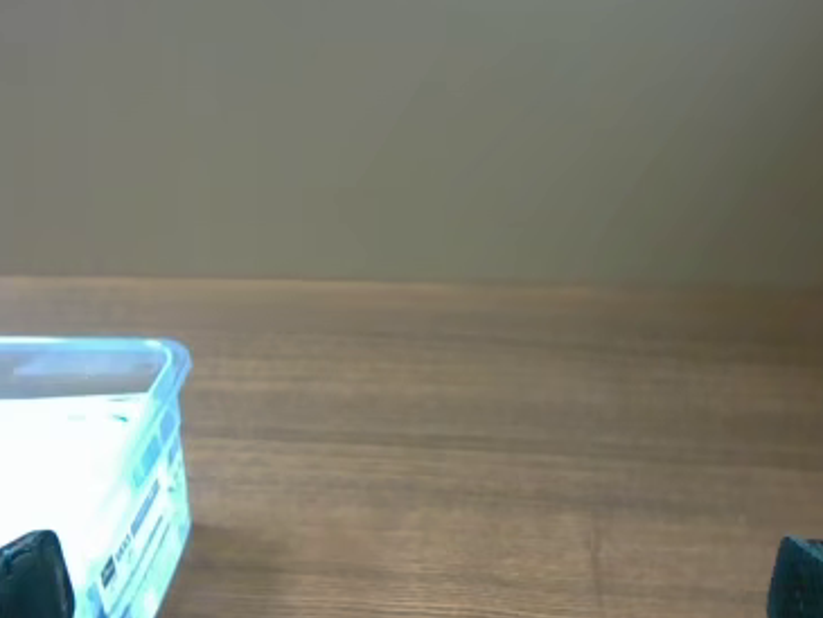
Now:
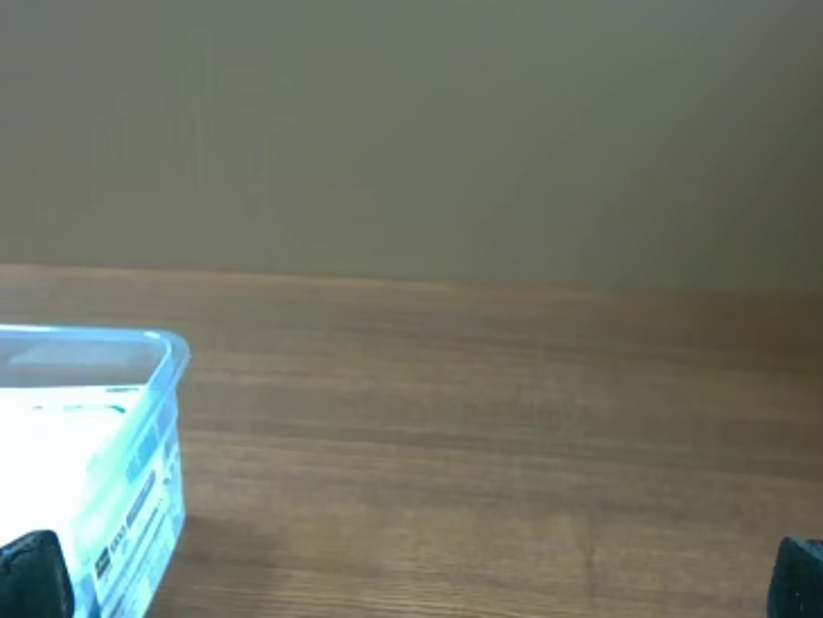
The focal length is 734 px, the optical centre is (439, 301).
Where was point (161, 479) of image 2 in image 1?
[165, 487]
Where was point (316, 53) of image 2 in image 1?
[311, 57]
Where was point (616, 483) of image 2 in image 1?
[621, 480]
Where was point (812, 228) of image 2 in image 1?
[812, 219]
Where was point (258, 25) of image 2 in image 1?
[252, 32]
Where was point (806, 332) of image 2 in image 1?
[808, 323]
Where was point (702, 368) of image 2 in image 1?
[705, 362]
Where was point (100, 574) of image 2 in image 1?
[106, 583]
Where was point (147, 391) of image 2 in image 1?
[149, 399]
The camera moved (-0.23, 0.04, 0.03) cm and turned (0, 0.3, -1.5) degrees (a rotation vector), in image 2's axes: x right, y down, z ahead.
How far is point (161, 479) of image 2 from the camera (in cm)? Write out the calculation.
Match in image 1: (165, 487)
Lens distortion: small
Corrected for the turn = (165, 487) rotated by (0, -0.3, 1.5) degrees = (156, 480)
Shift in x = 156 - 161 = -5 px, too small to triangulate
Depth by eye ~ 29.2 cm
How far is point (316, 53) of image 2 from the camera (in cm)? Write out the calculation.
Match in image 1: (311, 57)
Lens distortion: small
Corrected for the turn = (311, 57) rotated by (0, -0.3, 1.5) degrees = (313, 53)
Shift in x = 313 - 316 = -3 px, too small to triangulate
Depth by eye ~ 55.3 cm
